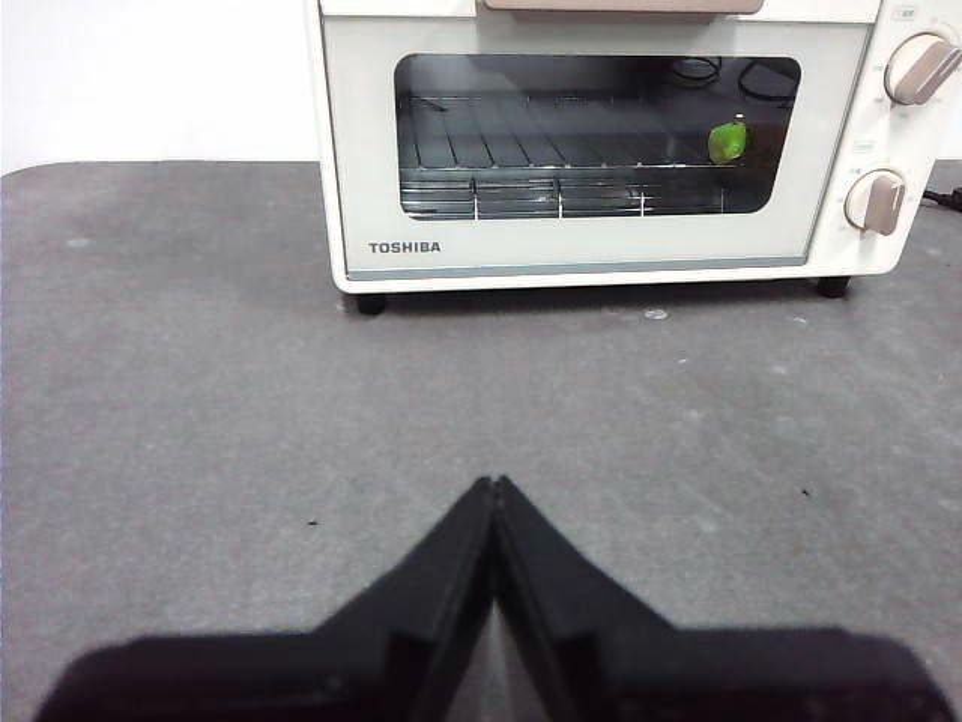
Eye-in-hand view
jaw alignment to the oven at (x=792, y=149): right: 174 mm, up: 47 mm
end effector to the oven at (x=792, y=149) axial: 313 mm
